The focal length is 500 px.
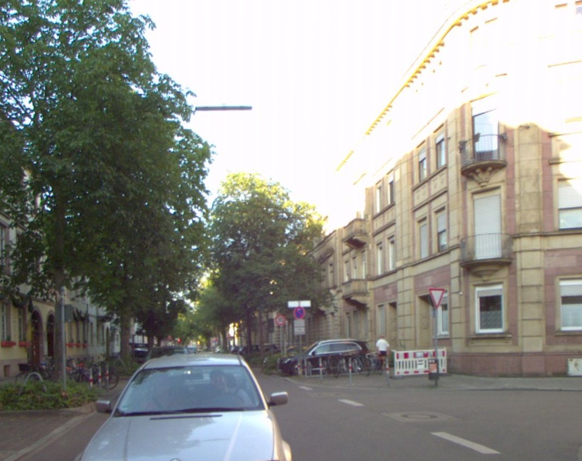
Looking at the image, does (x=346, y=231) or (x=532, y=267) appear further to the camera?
(x=346, y=231)

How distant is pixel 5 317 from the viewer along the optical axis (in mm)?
23198

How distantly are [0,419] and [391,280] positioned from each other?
21126 millimetres

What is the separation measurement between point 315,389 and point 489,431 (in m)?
9.05

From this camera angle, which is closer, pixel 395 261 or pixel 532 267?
pixel 532 267

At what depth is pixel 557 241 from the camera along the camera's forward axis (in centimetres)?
1887

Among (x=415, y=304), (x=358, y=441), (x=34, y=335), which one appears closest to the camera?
(x=358, y=441)

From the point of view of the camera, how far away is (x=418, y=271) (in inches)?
956

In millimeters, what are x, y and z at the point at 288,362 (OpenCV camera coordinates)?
(-151, 6281, 23091)

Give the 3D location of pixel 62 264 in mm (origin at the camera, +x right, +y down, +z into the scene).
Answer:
(-6018, 866, 12699)

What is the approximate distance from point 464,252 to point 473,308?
7.32 feet

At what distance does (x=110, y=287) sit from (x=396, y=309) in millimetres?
15223

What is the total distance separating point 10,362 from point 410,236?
20594 mm

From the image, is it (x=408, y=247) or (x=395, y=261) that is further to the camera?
(x=395, y=261)

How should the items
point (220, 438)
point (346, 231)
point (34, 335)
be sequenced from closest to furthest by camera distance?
point (220, 438) < point (34, 335) < point (346, 231)

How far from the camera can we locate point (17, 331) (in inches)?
948

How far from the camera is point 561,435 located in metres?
8.25

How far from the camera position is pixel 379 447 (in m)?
7.09

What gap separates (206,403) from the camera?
20.0ft

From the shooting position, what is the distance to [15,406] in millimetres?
10381

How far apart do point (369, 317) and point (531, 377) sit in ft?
42.0

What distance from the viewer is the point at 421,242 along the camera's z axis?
2453cm

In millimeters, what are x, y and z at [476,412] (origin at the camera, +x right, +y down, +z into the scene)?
(4084, 4010, 10715)
